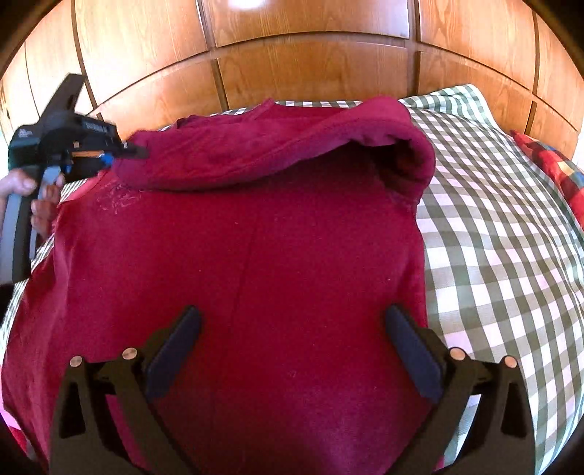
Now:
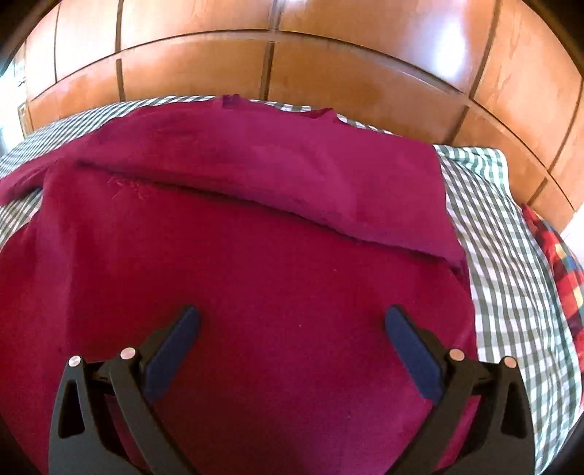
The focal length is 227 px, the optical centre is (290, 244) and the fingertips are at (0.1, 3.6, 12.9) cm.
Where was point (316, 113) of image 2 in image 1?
[259, 107]
